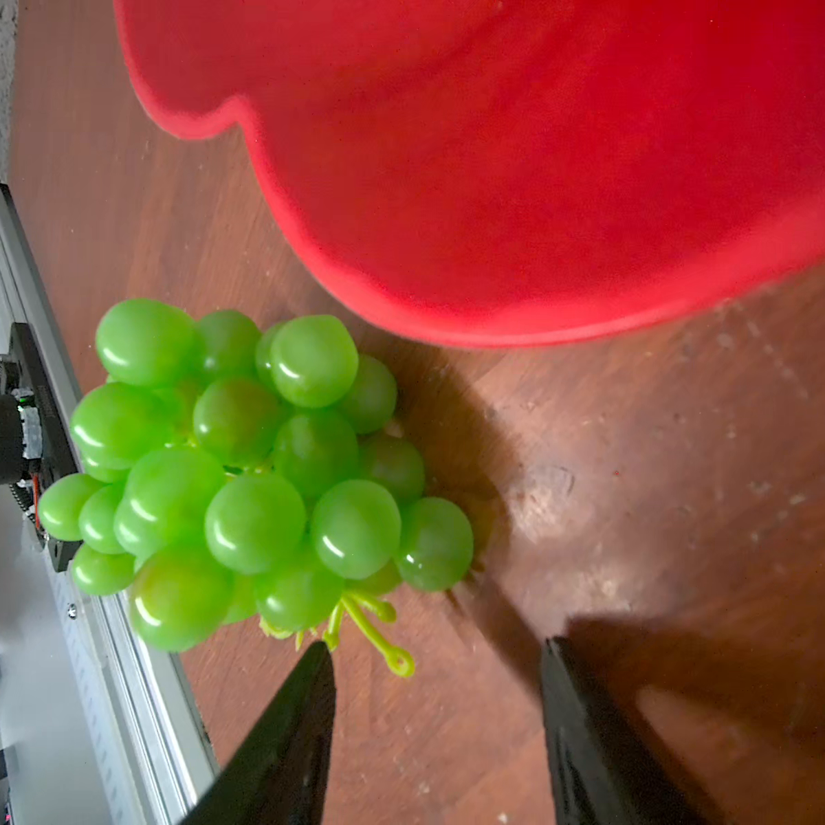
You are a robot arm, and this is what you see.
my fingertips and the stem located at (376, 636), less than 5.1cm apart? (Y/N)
Y
